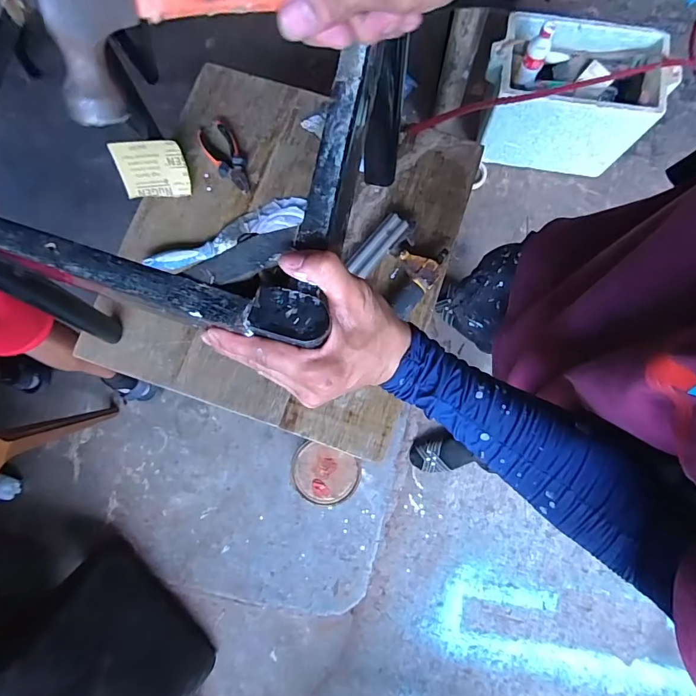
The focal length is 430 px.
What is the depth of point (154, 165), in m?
0.743
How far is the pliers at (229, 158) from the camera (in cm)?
77.7
